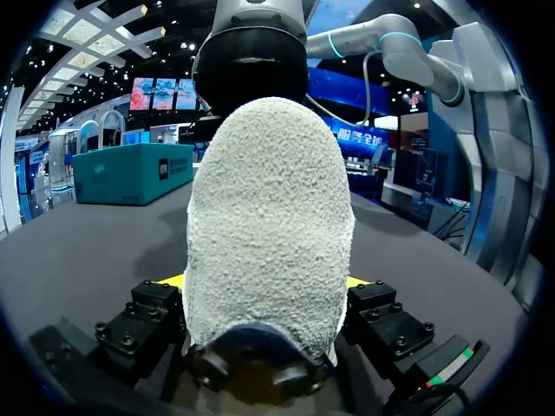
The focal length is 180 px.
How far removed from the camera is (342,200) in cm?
6.4

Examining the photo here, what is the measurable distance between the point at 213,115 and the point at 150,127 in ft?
17.994

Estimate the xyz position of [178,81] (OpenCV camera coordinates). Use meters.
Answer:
(-2.598, -3.499, 3.719)

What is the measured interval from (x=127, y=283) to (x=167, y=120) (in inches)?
210.22

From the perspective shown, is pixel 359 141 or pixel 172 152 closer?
pixel 172 152

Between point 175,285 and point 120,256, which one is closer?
point 175,285

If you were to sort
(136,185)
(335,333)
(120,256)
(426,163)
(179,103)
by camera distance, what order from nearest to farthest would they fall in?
(335,333) → (120,256) → (136,185) → (426,163) → (179,103)

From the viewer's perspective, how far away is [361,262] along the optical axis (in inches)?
7.73

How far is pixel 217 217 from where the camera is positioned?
60 millimetres

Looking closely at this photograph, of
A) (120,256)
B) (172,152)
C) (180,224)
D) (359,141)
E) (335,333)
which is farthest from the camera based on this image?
(359,141)

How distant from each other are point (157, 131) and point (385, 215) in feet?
17.857

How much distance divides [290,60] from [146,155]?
1.263 ft

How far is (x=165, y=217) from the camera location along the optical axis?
29.1 centimetres

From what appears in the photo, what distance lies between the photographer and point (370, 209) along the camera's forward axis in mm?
427

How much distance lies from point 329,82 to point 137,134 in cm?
494.7

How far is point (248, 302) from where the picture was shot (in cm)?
5.4

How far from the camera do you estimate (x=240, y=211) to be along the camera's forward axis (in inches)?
2.35

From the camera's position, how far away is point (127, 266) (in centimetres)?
14.6

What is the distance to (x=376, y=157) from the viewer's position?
2.168 meters

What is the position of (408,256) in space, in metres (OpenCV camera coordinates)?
(0.192, 0.069, 0.200)

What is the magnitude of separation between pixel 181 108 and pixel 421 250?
17.755ft

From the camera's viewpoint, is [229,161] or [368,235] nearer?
[229,161]

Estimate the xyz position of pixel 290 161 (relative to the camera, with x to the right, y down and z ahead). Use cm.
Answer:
(0.6, -1.6, 6.1)
